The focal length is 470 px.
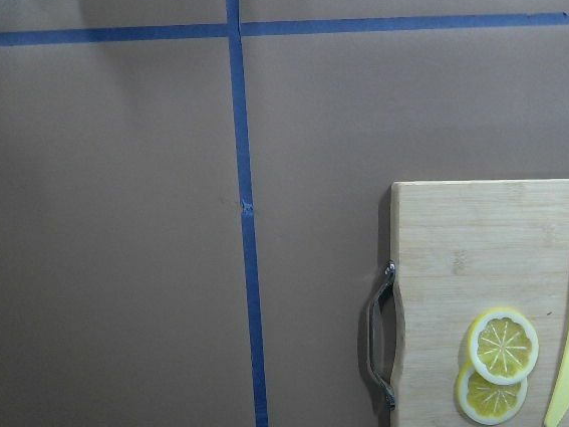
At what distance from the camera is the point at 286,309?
0.374 metres

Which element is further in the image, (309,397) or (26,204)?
(309,397)

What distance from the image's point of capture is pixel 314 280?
37.5cm

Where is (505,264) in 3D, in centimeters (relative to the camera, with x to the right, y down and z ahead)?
(17.6, 4.1, 37.2)

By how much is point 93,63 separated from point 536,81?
13.78 inches

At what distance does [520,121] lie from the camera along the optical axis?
0.382 meters

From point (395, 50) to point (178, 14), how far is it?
171mm

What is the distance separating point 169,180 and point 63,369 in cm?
16.9

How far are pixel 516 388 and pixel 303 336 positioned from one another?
17.8 centimetres

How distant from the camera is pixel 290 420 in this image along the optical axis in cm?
37.9

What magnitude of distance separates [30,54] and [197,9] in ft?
0.422

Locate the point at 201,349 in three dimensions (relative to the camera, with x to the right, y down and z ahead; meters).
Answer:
(-0.066, 0.108, 0.370)

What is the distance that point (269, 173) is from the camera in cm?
36.8

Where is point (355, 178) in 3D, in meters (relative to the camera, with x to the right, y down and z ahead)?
(0.057, -0.028, 0.374)

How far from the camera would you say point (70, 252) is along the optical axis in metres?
0.358

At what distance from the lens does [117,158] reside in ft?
1.173

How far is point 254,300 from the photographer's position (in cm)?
37.2

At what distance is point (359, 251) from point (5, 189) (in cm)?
27.7

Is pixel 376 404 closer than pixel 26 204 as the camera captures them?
No

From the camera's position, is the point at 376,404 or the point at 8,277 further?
the point at 376,404

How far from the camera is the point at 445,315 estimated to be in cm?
37.1
